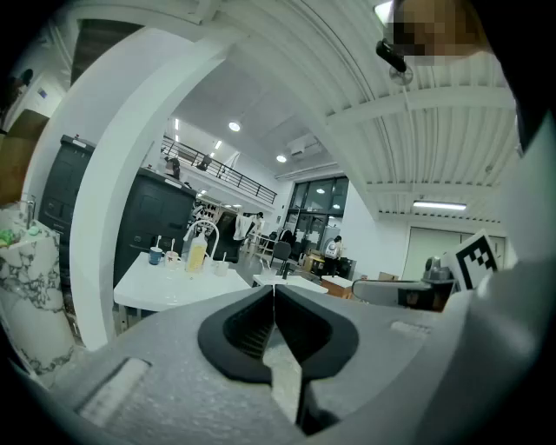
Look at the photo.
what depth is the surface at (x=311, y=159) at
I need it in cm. 587.1
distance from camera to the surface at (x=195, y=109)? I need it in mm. 3838
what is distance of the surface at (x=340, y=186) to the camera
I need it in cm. 541.7
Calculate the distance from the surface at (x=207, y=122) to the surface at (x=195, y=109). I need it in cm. 79.1
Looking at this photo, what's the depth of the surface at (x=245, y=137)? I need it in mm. 5505
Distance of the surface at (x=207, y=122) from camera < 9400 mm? yes
